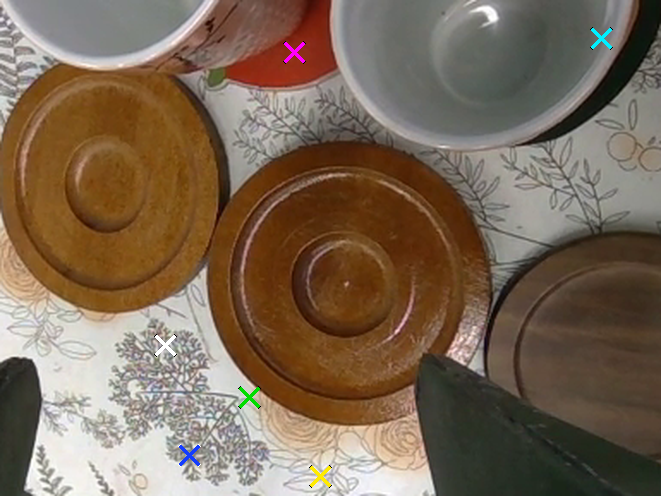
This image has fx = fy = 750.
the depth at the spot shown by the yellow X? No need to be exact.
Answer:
Close to 31 cm.
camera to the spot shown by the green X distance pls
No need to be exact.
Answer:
That's 31 cm.
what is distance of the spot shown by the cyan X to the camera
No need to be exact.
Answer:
Somewhere near 18 cm.
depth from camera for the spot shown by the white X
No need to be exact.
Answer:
Maybe 32 cm.
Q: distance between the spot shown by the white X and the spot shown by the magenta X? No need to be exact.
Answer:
I'd say 14 cm.
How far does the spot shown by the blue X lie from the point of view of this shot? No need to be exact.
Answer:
The spot shown by the blue X sits about 32 cm away.
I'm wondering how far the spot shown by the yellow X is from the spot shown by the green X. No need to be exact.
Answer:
It comes to 4 cm.
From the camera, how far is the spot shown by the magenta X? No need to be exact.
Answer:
Approximately 29 cm.
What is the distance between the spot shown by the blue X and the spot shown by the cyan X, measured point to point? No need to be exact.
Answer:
I'd say 24 cm.
